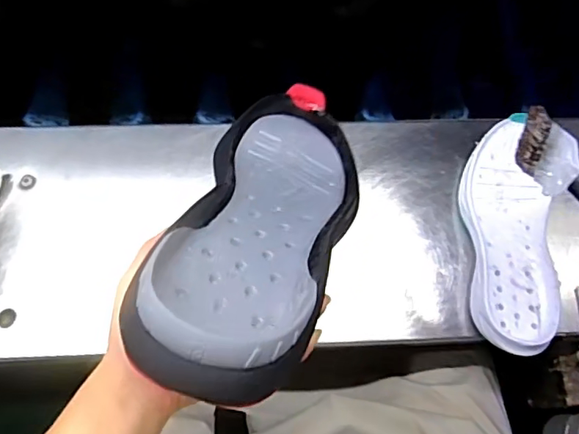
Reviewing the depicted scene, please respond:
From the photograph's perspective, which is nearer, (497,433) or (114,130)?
(497,433)

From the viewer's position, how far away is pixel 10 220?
0.550 metres

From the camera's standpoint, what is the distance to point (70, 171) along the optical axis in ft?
1.829

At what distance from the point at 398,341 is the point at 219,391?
0.916 ft

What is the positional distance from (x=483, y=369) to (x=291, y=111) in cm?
34.4

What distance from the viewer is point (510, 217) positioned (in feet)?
1.761

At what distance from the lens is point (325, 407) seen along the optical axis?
56.2 cm

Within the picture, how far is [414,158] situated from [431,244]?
0.095m

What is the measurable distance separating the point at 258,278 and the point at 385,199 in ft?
0.836

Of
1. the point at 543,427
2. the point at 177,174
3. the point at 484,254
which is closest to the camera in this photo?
the point at 484,254

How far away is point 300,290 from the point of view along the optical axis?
0.338m

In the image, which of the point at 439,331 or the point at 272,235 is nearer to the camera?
the point at 272,235

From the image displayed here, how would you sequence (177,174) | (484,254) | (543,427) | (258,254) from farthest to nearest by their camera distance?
1. (543,427)
2. (177,174)
3. (484,254)
4. (258,254)

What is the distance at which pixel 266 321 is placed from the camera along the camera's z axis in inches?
12.36

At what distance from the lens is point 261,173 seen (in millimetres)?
446

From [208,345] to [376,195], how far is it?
0.333 metres

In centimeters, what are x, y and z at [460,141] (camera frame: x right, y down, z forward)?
(18.3, -8.1, 57.5)

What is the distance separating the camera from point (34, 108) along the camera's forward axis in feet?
2.052

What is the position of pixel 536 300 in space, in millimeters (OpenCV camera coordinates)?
(231, 79, 500)

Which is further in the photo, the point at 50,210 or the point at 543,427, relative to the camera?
the point at 543,427

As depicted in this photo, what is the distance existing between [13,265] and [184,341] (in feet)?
1.188

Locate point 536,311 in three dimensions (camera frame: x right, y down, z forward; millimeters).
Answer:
(229, 88, 496)

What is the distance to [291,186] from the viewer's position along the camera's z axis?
0.446 meters
